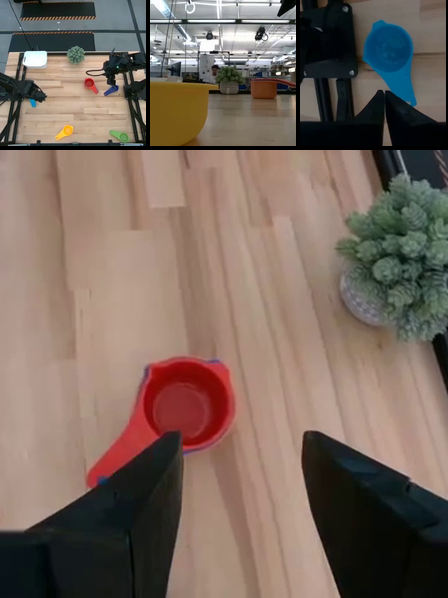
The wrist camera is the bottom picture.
The sideways correction needed to align the end effector with the green spiky plant @ (432, 251) is 169 mm to the right.
The lateral move that lines the hand up with the red cup @ (185, 409) is 33 mm to the left.
Relative to where the jaws point in the wrist view, the green spiky plant @ (432, 251) is 37 mm up.
